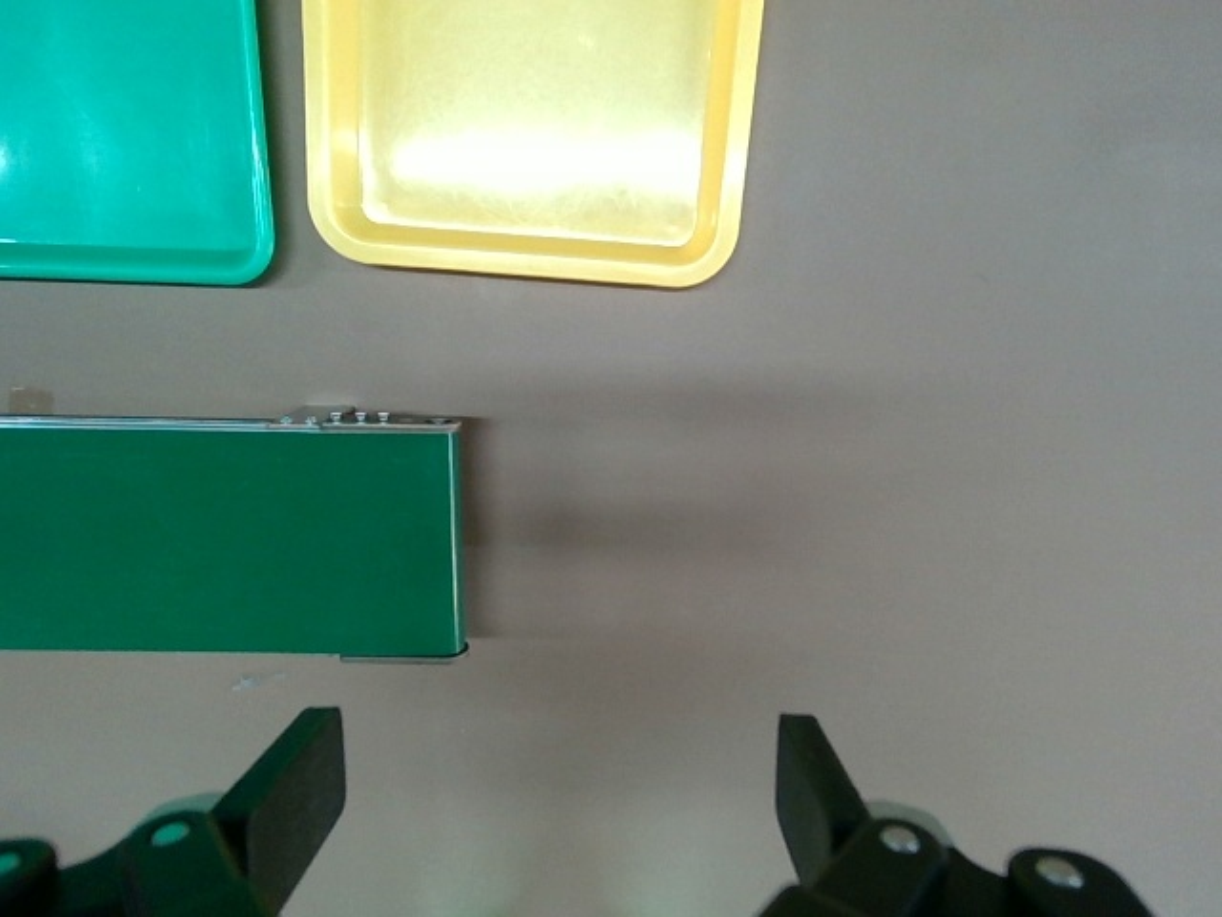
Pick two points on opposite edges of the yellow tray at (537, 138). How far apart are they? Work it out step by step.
Real size ≈ 26.4 cm
Edges: (308, 143), (747, 143)
Size in pixels = 747 - 308 = 439 px
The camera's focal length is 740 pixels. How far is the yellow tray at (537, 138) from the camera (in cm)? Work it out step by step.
Distance = focal length * real size / size in pixels = 740 * 26.4 / 439 = 44.5 cm
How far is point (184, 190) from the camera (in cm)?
47.1
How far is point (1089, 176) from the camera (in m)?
0.472
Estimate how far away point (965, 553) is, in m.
0.540
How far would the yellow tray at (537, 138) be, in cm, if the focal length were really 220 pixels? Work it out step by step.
Distance = focal length * real size / size in pixels = 220 * 26.4 / 439 = 13.2 cm
